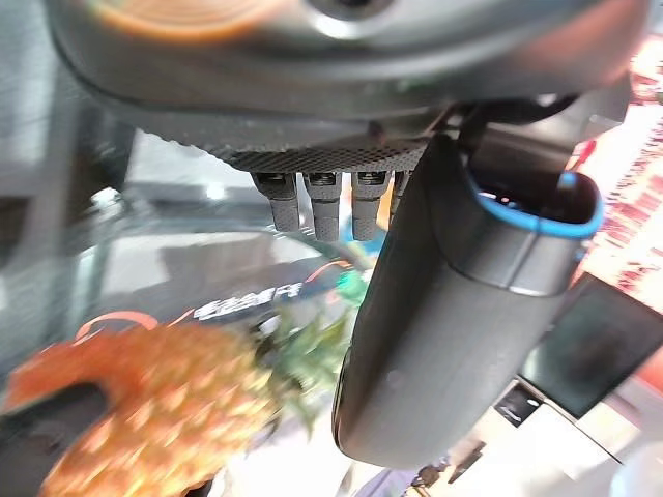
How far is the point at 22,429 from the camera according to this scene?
0.327ft

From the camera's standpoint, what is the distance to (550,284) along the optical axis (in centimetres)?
5.2

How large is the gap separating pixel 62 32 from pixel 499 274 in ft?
0.25

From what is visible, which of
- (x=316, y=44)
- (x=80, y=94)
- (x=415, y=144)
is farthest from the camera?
(x=80, y=94)

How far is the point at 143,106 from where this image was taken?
0.174 feet

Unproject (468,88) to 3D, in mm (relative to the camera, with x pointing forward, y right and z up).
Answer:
(46, 18, 26)

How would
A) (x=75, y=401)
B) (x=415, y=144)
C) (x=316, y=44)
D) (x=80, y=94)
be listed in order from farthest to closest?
1. (x=80, y=94)
2. (x=75, y=401)
3. (x=415, y=144)
4. (x=316, y=44)

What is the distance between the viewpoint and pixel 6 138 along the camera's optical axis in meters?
0.19

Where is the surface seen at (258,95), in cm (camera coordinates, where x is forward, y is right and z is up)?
(4.9, -1.3, 2.6)

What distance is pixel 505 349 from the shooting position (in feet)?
0.19

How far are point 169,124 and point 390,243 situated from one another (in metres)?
0.05

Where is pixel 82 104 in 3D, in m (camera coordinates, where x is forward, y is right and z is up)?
(0.202, -0.170, 0.103)

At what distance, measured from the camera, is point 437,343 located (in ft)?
0.20

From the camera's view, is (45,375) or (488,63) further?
(45,375)

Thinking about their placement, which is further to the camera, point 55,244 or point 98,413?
point 55,244

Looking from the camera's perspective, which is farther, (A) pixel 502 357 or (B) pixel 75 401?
(B) pixel 75 401

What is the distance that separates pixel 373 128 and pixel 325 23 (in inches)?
0.88

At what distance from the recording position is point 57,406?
114mm

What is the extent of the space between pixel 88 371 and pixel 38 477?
2.13 inches

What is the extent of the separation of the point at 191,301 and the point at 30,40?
27.9 centimetres

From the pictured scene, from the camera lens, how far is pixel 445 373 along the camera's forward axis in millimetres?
64

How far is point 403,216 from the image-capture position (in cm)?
6.1

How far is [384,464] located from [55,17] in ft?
0.38
